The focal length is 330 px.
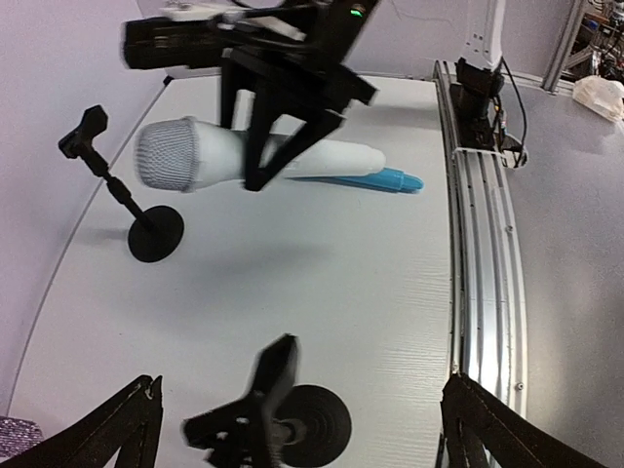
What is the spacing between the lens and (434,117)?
626mm

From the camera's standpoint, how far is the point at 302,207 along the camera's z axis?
21.37 inches

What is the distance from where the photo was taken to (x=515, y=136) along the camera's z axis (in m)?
0.57

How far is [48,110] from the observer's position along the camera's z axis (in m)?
0.49

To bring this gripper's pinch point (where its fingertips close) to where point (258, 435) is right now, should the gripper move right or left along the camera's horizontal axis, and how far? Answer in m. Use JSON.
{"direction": "left", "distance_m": 0.020}

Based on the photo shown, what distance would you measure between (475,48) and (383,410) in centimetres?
55.7

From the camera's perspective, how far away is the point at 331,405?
1.225 feet

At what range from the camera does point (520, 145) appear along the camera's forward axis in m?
0.55

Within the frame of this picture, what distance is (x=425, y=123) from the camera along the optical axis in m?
0.62

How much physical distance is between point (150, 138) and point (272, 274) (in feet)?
1.09

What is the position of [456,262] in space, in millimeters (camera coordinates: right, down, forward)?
(228, 51, 456)

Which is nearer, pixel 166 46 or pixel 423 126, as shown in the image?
pixel 166 46

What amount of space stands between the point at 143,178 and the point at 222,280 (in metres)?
0.32

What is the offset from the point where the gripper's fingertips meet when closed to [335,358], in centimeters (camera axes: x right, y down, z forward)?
(4.3, 11.6, 31.7)

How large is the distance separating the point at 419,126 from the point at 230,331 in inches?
20.18

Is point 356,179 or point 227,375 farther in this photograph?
point 356,179

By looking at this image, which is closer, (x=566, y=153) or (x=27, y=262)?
(x=27, y=262)

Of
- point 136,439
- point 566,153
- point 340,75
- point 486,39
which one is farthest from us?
point 566,153

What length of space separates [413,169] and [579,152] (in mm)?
407

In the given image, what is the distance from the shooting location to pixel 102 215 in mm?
594

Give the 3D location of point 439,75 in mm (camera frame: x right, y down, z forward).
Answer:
(327, -366, 693)

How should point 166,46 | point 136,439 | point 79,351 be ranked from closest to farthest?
point 136,439 → point 166,46 → point 79,351

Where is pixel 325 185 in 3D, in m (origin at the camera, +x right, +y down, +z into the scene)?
(0.038, -0.073, 0.561)

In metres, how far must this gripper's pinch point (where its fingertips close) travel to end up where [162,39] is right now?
0.17

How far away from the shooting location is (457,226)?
0.49 meters

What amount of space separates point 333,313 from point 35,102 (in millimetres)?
656

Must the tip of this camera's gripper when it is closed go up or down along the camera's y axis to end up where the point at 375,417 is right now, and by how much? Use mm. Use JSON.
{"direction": "down", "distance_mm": 183}
